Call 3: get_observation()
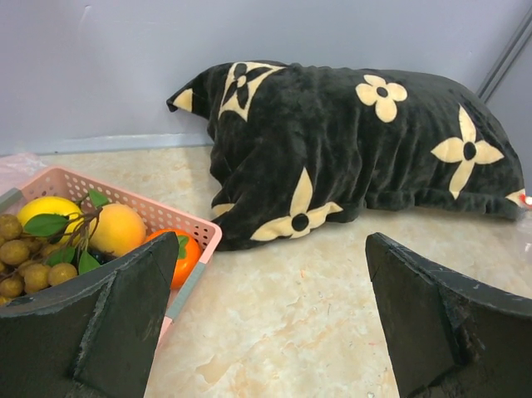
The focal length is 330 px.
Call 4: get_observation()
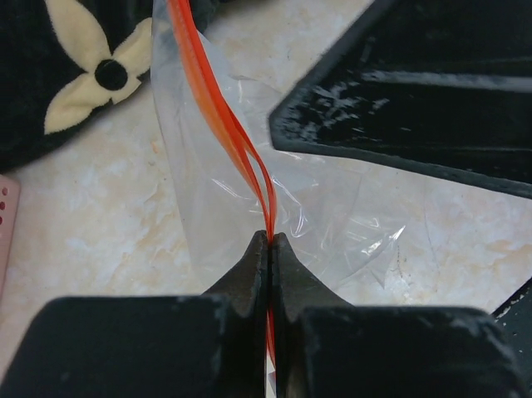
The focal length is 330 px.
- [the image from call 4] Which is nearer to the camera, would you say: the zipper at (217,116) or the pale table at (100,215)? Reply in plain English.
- the zipper
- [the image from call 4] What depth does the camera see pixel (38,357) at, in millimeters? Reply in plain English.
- 32 millimetres or so.
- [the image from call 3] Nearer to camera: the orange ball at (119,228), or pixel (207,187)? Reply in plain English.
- Going with the orange ball at (119,228).
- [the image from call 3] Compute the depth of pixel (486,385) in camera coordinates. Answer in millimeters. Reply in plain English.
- It's roughly 69 millimetres from the lens.
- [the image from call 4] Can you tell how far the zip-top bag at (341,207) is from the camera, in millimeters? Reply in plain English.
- About 346 millimetres from the camera.
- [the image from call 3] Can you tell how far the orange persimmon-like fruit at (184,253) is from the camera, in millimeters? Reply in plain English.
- 441 millimetres.
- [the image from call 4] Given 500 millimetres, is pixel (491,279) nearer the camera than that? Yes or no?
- Yes.
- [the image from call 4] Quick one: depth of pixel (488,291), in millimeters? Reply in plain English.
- Estimated at 328 millimetres.
